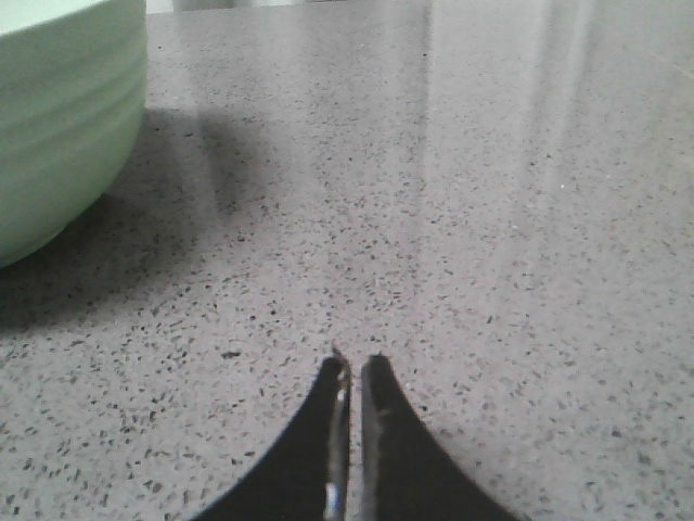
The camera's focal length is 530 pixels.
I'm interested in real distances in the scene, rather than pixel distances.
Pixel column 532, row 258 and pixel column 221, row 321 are 12.2 cm apart.
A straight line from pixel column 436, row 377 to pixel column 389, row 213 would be 9.5 cm long.
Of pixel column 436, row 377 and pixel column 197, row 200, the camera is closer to pixel column 436, row 377.
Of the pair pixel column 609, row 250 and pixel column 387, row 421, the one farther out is pixel column 609, row 250.
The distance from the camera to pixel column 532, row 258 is 21.1 cm.
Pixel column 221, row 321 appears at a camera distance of 18.9 cm.
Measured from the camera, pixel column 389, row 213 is 24.1 cm away.
